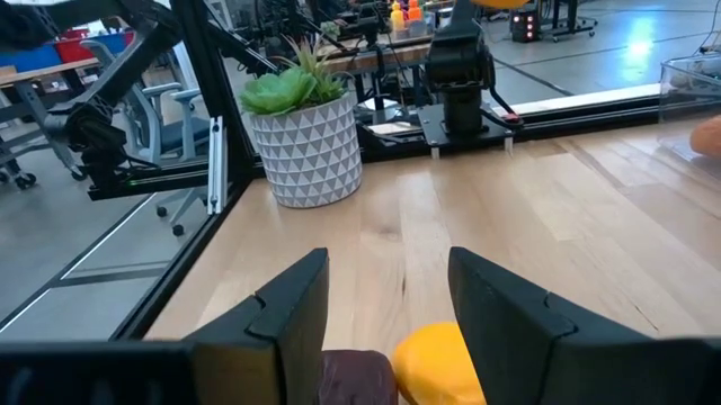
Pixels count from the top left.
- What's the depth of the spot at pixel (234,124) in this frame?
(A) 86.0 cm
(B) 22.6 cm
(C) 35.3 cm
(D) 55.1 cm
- D
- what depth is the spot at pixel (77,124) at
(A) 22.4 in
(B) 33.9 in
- A
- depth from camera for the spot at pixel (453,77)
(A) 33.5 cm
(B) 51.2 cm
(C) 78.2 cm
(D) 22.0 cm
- B
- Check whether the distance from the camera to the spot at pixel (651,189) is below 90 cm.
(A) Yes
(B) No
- A
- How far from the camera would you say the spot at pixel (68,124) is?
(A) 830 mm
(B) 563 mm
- B
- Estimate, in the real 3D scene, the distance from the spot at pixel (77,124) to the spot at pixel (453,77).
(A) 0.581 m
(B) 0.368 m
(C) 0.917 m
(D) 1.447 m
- A
